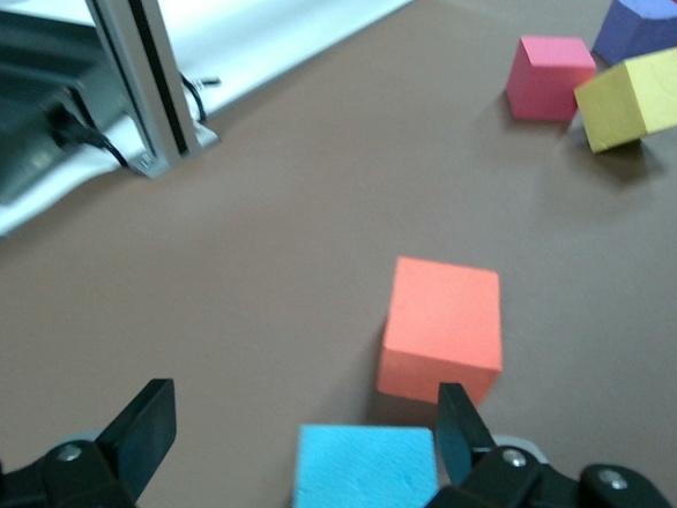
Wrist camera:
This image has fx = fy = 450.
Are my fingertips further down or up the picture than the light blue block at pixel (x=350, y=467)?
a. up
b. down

a

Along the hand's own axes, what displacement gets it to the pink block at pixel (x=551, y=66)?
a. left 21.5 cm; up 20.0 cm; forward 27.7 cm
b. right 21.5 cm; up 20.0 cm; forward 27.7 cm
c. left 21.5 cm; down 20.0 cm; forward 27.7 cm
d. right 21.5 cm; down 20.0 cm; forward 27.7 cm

b

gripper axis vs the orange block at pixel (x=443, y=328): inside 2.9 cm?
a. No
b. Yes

a

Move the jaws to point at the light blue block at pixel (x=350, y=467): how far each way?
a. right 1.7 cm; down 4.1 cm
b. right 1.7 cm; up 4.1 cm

a

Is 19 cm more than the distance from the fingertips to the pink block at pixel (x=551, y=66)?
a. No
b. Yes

a

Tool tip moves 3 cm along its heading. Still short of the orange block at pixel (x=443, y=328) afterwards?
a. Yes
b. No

a

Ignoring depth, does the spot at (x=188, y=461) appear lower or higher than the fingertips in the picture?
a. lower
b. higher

a

